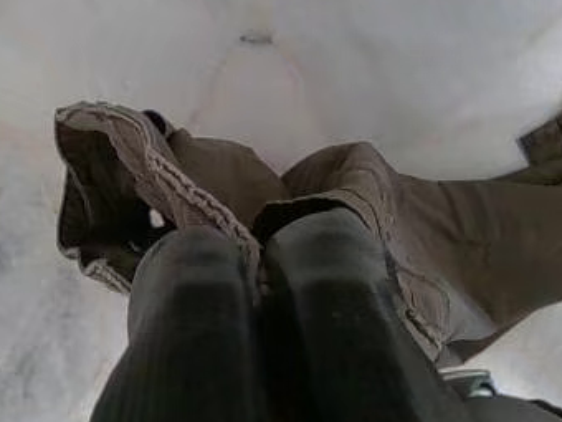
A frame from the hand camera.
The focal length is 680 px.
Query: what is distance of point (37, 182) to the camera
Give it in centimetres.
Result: 67 centimetres
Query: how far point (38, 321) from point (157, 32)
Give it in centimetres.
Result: 32 centimetres
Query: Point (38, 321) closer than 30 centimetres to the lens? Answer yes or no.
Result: no
